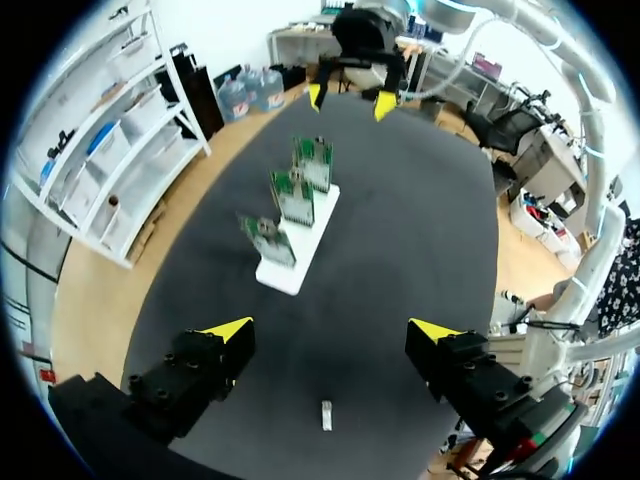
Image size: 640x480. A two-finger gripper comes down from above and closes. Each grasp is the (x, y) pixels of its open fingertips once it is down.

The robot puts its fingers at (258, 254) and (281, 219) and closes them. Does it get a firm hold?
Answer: Yes

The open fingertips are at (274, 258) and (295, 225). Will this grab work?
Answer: Yes

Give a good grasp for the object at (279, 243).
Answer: [[237, 226], [297, 243]]

